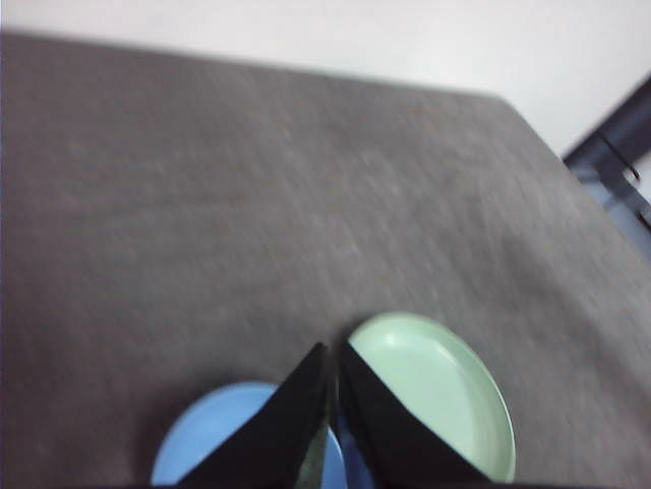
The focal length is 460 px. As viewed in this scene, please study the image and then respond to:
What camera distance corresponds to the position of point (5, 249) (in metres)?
0.383

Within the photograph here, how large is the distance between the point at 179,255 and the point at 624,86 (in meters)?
1.369

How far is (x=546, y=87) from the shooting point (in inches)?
45.35

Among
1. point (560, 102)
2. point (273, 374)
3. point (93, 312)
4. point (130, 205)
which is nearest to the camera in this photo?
point (93, 312)

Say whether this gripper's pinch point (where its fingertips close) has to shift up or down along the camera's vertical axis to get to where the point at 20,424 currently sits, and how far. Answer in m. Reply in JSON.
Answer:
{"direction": "down", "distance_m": 0.093}

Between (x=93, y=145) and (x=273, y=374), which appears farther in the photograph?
(x=93, y=145)

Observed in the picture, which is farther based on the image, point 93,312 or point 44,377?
point 93,312

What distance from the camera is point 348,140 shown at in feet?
2.325

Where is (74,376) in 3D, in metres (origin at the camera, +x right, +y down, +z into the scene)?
(-0.194, 0.099, 0.349)

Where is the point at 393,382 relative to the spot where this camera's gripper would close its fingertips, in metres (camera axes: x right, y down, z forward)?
(0.060, 0.109, 0.344)

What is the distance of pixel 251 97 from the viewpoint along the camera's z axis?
0.666 metres

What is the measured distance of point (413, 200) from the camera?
0.690m

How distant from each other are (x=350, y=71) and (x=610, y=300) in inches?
23.26

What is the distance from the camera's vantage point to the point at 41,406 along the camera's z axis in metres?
0.328

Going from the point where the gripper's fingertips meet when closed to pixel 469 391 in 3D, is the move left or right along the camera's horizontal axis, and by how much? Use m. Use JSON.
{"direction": "right", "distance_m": 0.146}

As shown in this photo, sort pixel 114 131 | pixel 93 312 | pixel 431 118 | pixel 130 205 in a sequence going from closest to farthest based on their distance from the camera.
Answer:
1. pixel 93 312
2. pixel 130 205
3. pixel 114 131
4. pixel 431 118

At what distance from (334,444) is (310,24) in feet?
1.950

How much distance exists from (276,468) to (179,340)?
0.358 m

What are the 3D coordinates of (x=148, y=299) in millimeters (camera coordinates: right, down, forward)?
(-164, 48, 412)

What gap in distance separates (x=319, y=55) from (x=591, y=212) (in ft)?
2.062

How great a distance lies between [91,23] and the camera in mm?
564

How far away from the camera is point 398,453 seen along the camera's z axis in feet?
0.239

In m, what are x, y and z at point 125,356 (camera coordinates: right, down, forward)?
(-0.167, 0.090, 0.374)

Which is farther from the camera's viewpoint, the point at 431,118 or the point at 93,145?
the point at 431,118

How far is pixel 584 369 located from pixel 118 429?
1.891 ft

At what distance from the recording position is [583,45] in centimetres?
107.5

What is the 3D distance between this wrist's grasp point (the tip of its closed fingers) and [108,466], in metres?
0.286
